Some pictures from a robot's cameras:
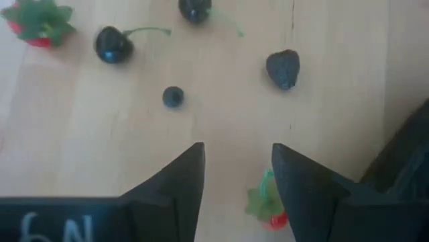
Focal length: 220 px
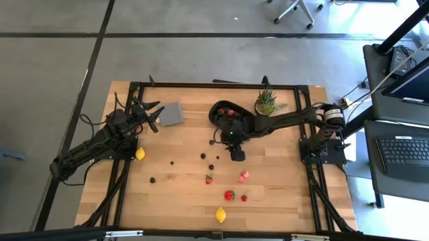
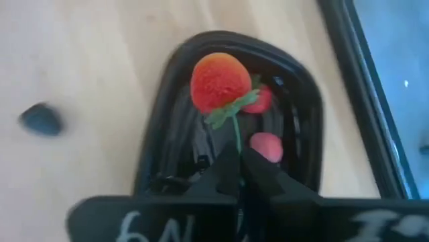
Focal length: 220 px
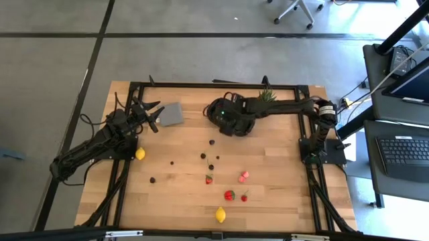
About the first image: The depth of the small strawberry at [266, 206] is 5.9 inches.
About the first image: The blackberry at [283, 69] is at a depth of 5.9 inches.
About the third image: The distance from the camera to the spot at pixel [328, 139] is 10.4 inches.
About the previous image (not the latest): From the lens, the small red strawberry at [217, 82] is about 4.7 inches away.
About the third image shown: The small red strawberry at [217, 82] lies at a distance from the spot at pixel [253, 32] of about 6.0 inches.
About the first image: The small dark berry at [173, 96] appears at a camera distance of 6.1 inches.
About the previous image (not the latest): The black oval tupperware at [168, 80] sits 6.4 inches from the camera.
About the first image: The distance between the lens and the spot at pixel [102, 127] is 6.3 inches.
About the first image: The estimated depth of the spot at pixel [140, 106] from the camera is 6.3 inches.
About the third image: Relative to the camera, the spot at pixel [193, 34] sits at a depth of 8.8 inches.
